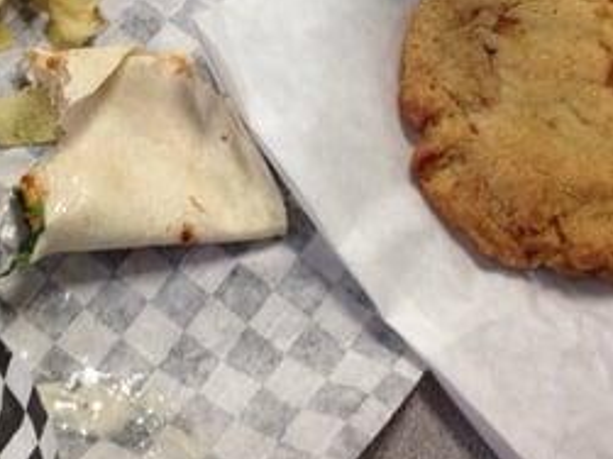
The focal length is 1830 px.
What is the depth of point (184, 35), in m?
0.60
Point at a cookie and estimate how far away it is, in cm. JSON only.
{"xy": [565, 125], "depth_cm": 56.5}
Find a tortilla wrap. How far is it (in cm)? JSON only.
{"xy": [142, 159], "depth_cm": 56.8}
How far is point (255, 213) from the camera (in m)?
0.56
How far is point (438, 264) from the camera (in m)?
0.56
